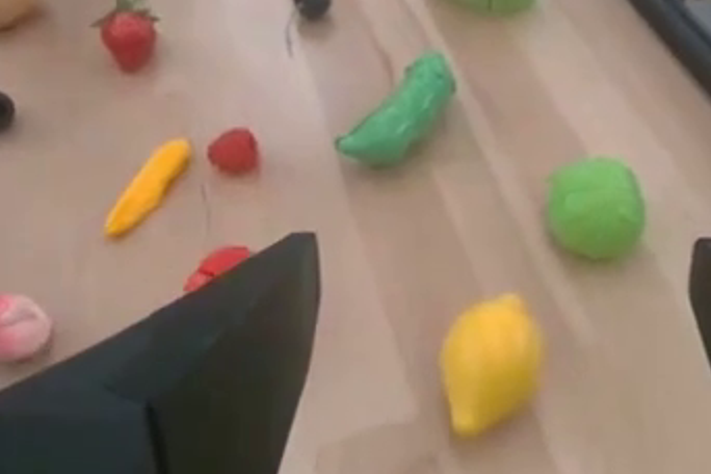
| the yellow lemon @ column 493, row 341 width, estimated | 4 cm |
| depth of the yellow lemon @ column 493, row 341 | 27 cm |
